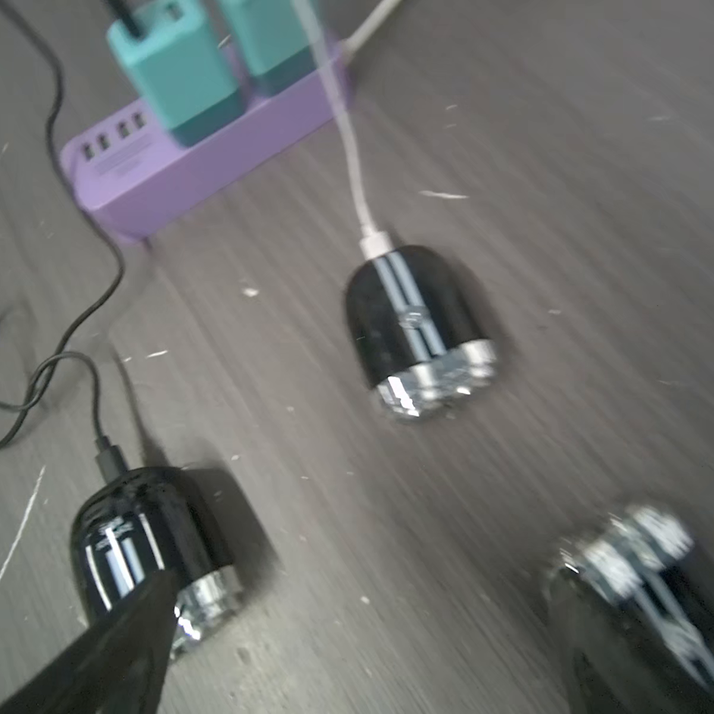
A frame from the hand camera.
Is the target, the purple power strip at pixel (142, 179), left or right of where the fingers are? Left.
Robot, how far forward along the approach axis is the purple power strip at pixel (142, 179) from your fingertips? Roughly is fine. About 16 centimeters.
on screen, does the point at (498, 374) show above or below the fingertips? Above.
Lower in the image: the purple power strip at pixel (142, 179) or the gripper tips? The gripper tips.
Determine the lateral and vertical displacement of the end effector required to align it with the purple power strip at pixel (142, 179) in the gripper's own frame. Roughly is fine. 12 centimeters left; 7 centimeters up.
